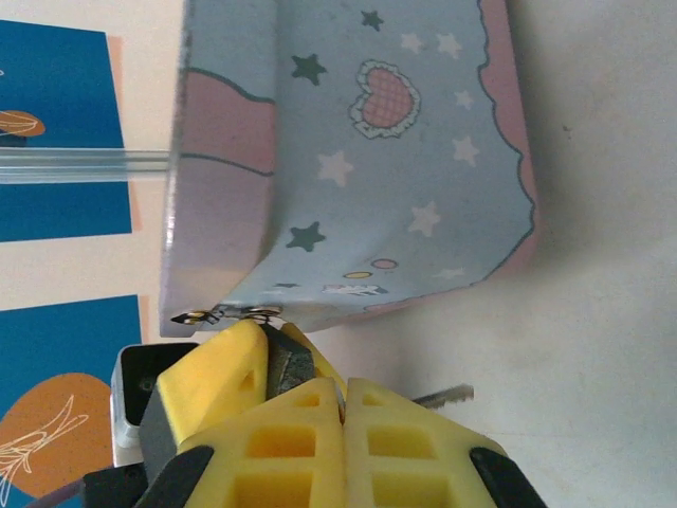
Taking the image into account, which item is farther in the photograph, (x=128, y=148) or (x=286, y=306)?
(x=128, y=148)

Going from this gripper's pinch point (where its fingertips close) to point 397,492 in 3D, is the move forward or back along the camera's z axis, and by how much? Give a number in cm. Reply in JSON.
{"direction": "back", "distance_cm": 3.4}

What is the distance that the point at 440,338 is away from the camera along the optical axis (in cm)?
16.1

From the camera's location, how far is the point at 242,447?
65mm

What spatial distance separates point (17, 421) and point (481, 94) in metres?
0.72

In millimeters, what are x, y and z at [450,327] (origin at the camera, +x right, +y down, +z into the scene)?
(43, 28, 155)

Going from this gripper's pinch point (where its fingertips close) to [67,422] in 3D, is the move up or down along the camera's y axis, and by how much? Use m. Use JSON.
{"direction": "down", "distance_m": 0.209}

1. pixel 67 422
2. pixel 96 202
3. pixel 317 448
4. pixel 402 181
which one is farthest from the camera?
pixel 96 202

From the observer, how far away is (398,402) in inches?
3.12

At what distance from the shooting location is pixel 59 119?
596 mm

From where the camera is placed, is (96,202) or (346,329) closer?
(346,329)

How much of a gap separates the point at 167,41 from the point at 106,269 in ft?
1.21

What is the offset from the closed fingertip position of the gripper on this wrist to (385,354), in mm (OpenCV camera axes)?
(23, 15, 108)

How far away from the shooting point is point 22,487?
0.55 metres

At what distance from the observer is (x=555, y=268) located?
0.11 metres

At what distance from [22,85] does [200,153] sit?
0.62 meters

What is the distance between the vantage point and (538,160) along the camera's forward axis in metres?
0.11

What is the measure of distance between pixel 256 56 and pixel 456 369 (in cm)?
12.7

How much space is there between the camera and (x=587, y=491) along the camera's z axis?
0.11 meters

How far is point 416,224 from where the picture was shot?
8.9cm

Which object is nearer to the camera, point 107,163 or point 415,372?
point 415,372

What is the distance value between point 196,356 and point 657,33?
0.473 ft

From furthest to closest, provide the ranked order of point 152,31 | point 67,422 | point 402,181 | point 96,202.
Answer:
point 96,202 > point 67,422 > point 152,31 > point 402,181

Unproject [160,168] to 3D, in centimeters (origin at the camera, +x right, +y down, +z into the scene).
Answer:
(-31.0, -14.8, 73.1)

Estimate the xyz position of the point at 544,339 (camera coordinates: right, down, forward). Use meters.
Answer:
(0.059, 0.025, 0.117)

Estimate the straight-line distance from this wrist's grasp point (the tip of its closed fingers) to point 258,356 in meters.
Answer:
0.04

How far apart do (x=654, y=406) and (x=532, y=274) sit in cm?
4.1
